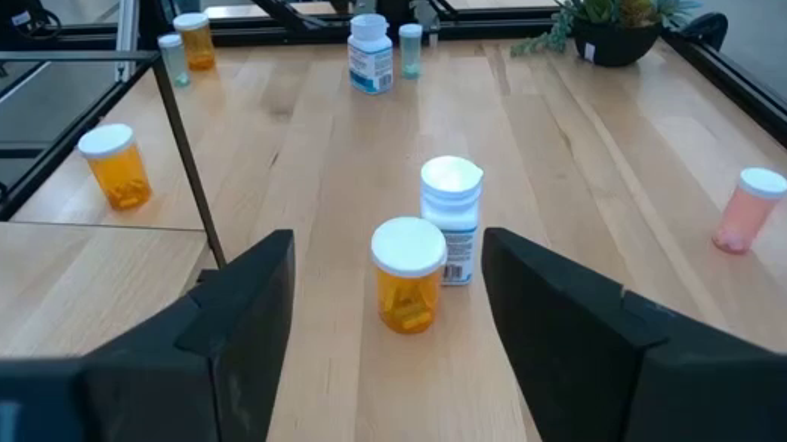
Measured in 3D, the distance from the white cap near column 408, row 246 to the small pink bottle near column 762, row 186 is 244 mm.
To grasp the white cap near column 408, row 246, the gripper must open about 44 mm.
